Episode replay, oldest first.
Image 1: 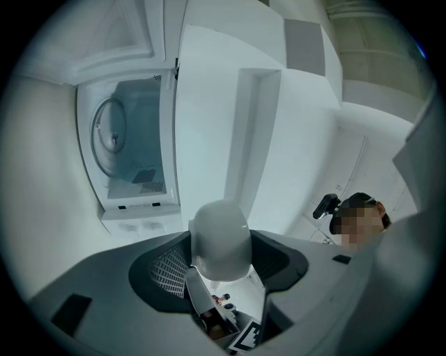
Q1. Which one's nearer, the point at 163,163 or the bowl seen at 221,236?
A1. the bowl seen at 221,236

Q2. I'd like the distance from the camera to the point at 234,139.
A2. 59.0cm

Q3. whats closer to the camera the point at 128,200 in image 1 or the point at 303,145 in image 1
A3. the point at 128,200 in image 1

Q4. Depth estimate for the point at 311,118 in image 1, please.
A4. 58.0cm

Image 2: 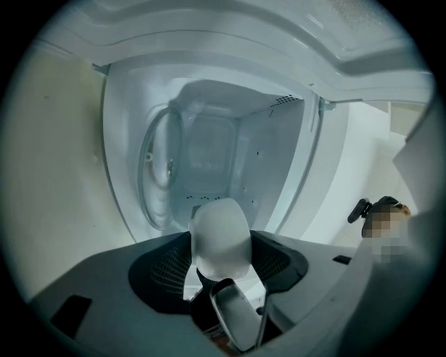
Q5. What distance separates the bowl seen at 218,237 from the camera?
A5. 7.8cm

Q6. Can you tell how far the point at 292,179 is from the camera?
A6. 11.7cm

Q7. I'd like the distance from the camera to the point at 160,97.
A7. 12.4cm

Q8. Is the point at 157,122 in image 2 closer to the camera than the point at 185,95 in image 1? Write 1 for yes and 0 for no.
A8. 1

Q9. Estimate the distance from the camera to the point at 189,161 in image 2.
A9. 34.0cm

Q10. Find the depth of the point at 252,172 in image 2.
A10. 25.0cm

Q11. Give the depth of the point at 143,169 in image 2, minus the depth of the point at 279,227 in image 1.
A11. -121.8cm

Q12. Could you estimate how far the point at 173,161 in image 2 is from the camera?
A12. 23.0cm

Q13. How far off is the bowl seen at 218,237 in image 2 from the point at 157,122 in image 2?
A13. 15.1cm

